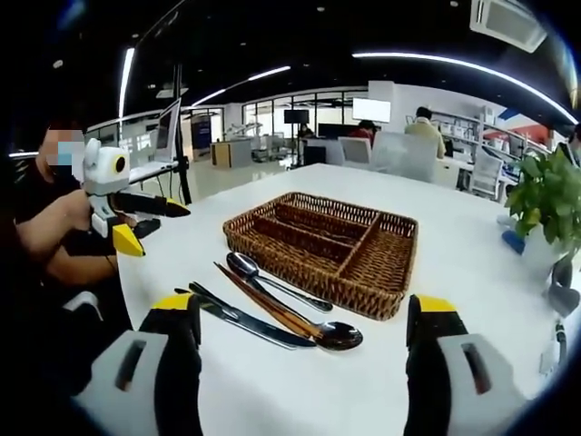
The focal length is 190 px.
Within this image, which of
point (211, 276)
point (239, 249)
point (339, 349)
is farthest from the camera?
point (239, 249)

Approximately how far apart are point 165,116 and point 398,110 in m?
4.91

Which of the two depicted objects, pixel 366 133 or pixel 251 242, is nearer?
pixel 251 242

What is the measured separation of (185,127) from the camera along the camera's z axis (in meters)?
4.69

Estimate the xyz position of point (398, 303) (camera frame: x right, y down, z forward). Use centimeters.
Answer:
(12.9, 12.0, 20.9)

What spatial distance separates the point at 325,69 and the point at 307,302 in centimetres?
514.8

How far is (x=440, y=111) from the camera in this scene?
3186 millimetres

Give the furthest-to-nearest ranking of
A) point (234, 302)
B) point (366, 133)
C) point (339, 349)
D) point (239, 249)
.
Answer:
point (366, 133) > point (239, 249) > point (234, 302) > point (339, 349)

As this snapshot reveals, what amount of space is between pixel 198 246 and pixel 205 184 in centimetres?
346.3

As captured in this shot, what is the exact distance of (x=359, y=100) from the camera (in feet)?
8.38

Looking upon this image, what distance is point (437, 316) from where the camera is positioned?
0.07 m

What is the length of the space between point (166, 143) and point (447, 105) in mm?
5222

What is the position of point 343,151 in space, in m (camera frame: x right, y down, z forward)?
(0.500, -0.726, 2.147)

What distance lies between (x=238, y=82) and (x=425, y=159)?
504.0 centimetres

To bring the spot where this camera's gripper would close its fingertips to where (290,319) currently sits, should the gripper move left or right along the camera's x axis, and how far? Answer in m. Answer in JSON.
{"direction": "left", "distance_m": 0.026}

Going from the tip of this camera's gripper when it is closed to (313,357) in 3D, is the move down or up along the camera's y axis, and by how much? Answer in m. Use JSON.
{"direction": "down", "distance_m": 0.114}

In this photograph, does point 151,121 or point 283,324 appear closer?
point 283,324

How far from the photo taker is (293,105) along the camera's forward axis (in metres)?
5.10

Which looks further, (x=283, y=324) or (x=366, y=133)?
(x=366, y=133)

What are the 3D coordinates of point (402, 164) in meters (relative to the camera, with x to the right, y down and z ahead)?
(0.625, -0.296, 1.042)

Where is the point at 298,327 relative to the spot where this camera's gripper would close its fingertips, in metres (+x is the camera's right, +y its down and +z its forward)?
(-0.015, 0.091, 0.087)

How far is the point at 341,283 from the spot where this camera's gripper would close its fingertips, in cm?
12.0

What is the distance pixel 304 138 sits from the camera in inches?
163.11

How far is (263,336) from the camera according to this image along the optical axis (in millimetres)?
203

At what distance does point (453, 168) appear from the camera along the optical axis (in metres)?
2.07

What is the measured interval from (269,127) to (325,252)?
582.7cm

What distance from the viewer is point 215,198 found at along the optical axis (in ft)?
2.22
